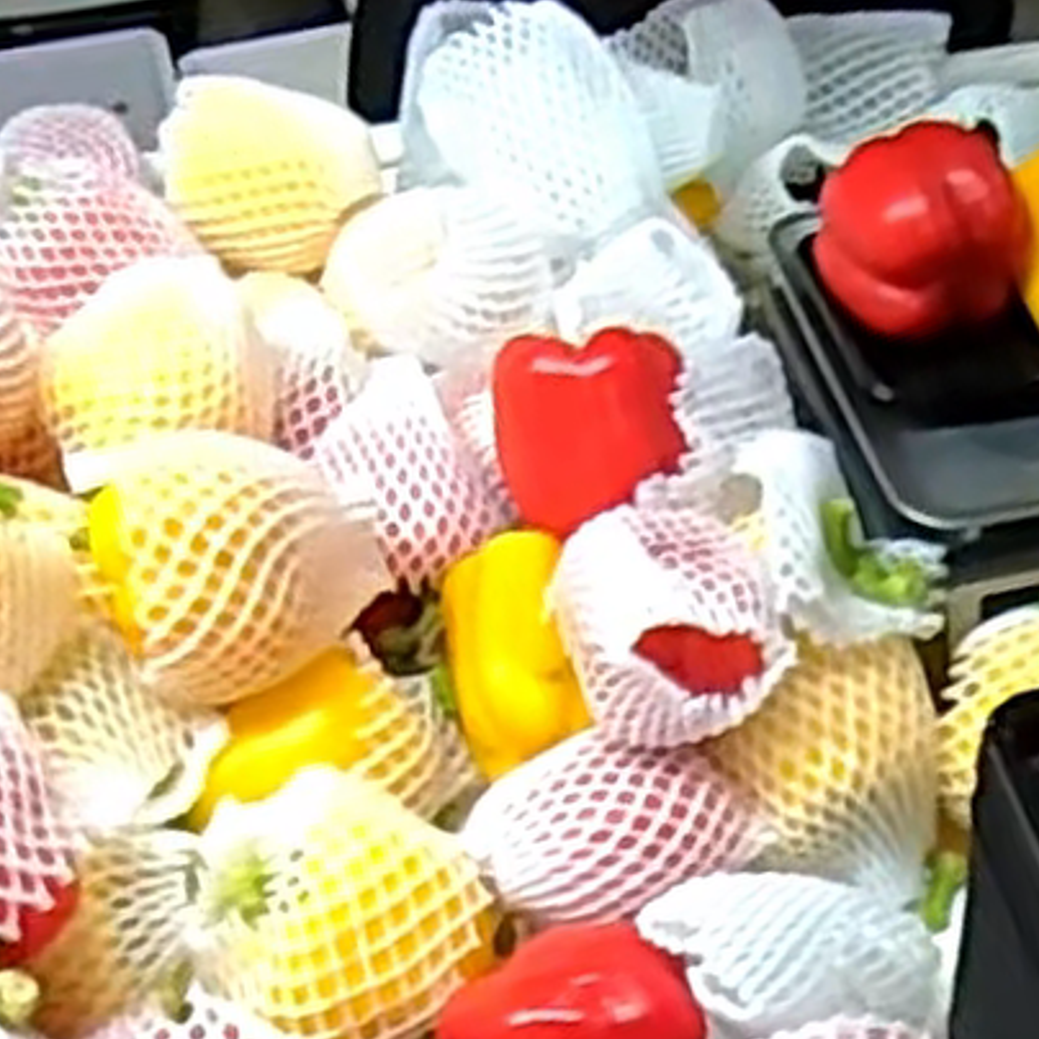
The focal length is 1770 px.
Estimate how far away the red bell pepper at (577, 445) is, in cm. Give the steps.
Endpoints: (558, 336), (558, 538)
Actual size ≈ 8.8 cm
Size in the image = 538 - 336 = 202 px
Distance = focal length · actual size / size in the image = 1770 · 8.8 / 202 = 77.1 cm
